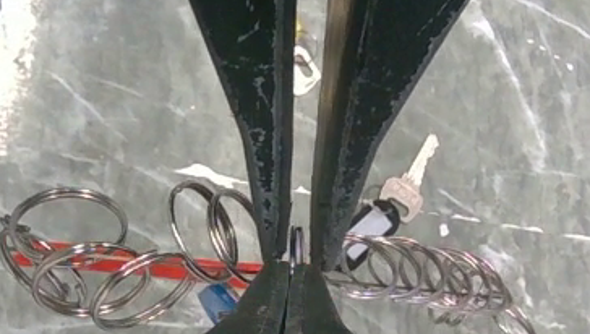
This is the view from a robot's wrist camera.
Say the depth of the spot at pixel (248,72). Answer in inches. 4.5 in
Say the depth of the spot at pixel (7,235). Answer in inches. 13.9 in
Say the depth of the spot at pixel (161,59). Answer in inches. 14.9 in
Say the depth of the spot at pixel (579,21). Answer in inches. 16.7 in
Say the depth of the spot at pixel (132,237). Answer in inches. 14.4 in
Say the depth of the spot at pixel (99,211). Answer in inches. 14.4 in
